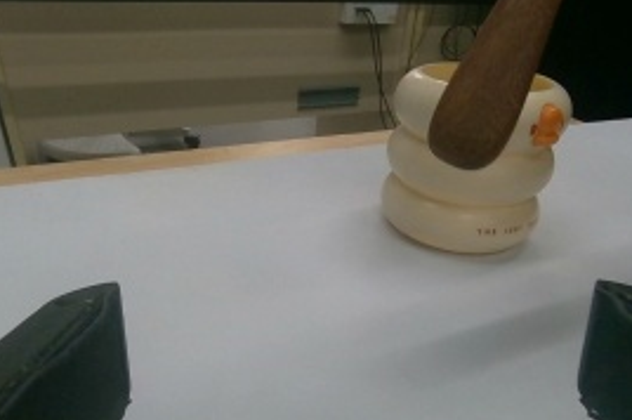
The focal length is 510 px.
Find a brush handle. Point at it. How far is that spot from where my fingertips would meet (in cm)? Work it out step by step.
Where the fingertips would meet: at (344, 303), depth ≈ 11.2 cm
Brush handle: at (482, 100), depth ≈ 18.1 cm
Ahead = object depth − fingertip depth = 18.1 − 11.2 = 6.9 cm
Right of the fingertips ≈ 5.6 cm
Down from the fingertips ≈ -6.8 cm
Distance = √(ahead² + right² + down²) = √(6.9² + 5.6² + (-6.8)²) = 11.2 cm
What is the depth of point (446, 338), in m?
0.249
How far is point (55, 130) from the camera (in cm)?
132.3
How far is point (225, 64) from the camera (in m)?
1.416
